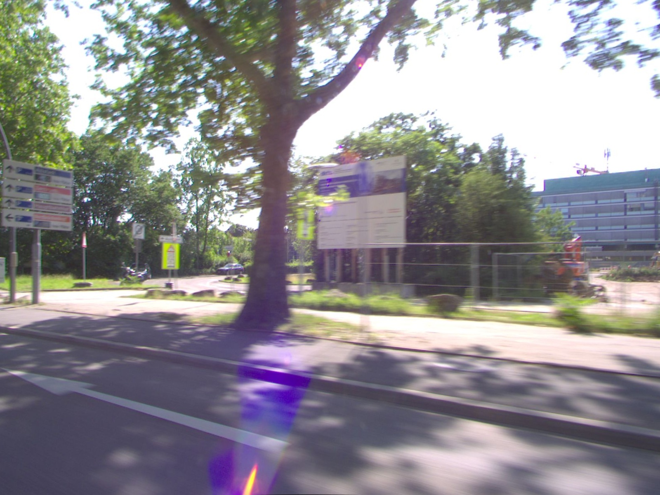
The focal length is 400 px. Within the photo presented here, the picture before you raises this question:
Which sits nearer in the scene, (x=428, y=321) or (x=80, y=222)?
(x=428, y=321)

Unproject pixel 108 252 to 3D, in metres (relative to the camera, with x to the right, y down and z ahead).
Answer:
(-18.52, 0.37, 32.80)

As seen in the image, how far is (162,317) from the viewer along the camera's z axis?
985 cm

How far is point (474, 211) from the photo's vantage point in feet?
75.0

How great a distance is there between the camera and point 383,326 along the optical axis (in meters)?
8.96

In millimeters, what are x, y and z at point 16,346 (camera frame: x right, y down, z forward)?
(-5883, 1786, 7220)

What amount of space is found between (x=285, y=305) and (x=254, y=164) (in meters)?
3.24

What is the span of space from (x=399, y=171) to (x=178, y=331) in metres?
14.3

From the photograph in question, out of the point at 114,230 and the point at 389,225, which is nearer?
the point at 389,225

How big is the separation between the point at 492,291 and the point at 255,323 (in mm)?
13717

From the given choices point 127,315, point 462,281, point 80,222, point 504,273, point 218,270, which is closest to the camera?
point 127,315

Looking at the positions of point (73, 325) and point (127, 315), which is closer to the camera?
point (73, 325)

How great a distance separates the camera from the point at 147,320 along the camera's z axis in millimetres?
9618

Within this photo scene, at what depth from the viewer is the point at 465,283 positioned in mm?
19422

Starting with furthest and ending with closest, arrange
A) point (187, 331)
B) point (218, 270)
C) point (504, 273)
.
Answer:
point (218, 270)
point (504, 273)
point (187, 331)

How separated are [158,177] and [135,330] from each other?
38284 millimetres

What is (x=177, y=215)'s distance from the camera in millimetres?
41375

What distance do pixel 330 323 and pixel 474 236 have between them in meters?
14.5

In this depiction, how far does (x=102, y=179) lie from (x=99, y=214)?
6.58m

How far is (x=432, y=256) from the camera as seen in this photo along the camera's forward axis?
25181mm

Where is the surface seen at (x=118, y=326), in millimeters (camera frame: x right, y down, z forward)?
(-4761, 1702, 8806)

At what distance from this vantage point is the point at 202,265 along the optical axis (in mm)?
55717

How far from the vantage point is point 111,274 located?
3338 centimetres
